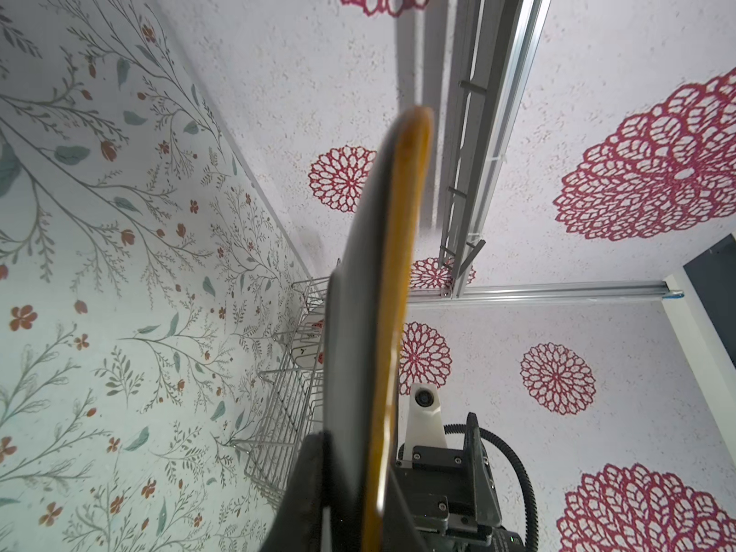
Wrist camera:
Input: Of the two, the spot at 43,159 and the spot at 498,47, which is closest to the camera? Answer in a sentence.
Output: Looking at the spot at 43,159 and the spot at 498,47, what sits nearer the lens is the spot at 43,159.
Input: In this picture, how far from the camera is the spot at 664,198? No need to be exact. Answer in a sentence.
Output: From where the picture was taken, the spot at 664,198 is about 636 mm away.
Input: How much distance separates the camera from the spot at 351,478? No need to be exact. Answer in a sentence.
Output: The depth of the spot at 351,478 is 63 mm.
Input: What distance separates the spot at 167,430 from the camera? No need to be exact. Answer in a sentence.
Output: In this image, the depth of the spot at 167,430 is roughly 318 mm.
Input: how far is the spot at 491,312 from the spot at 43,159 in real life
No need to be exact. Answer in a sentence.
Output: Taking depth into account, the spot at 43,159 and the spot at 491,312 are 984 mm apart.
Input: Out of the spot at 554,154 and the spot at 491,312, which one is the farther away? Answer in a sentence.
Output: In this photo, of the spot at 554,154 and the spot at 491,312, the more distant one is the spot at 491,312.
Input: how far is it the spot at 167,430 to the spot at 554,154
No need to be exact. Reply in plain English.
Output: Straight-line distance, the spot at 167,430 to the spot at 554,154: 678 mm.
